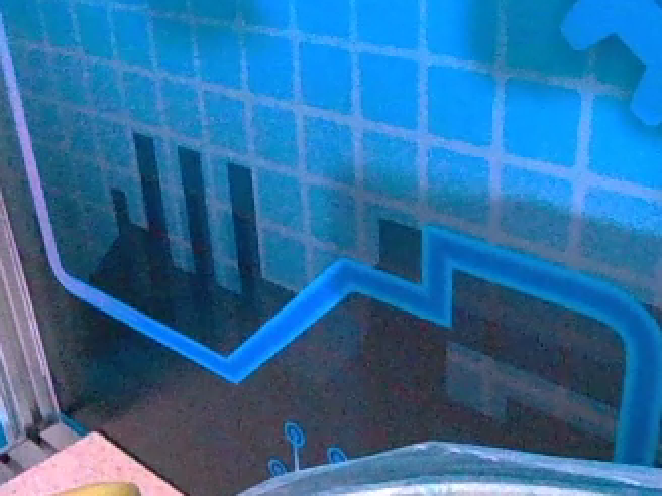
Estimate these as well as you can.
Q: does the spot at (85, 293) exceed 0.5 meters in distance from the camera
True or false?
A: True.
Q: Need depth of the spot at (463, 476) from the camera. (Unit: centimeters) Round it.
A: About 20 centimeters.
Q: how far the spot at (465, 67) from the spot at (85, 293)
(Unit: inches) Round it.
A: About 16 inches.
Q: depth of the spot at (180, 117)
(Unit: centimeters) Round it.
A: About 45 centimeters.
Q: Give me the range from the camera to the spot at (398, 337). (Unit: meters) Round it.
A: About 0.39 meters.
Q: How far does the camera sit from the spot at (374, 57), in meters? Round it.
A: About 0.34 meters.
